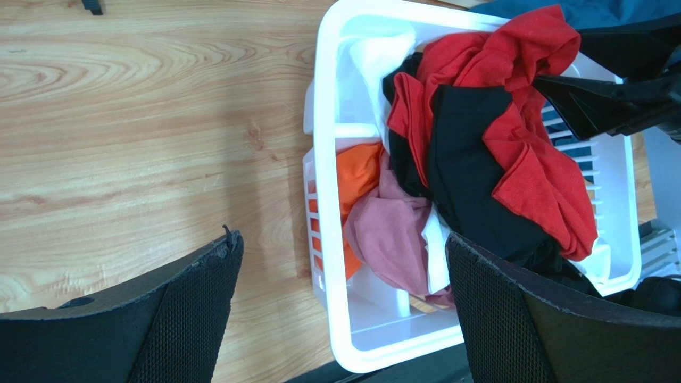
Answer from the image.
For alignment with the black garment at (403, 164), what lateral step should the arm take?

55 mm to the right, approximately.

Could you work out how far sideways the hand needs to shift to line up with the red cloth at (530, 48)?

178 mm to the right to line up with the red cloth at (530, 48).

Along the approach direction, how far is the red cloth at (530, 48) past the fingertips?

It's 241 mm.

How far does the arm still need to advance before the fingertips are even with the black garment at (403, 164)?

Estimated 156 mm.

